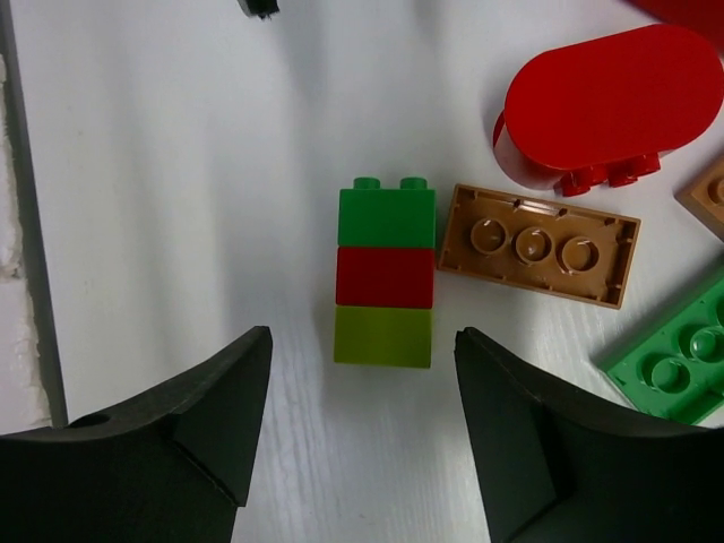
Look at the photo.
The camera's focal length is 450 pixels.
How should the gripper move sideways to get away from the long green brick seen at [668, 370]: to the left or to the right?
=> left
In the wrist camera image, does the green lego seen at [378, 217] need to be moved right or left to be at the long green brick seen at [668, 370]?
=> right
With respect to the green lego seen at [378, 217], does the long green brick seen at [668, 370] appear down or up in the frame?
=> down
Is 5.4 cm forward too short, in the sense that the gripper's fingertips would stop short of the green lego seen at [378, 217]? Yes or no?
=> no
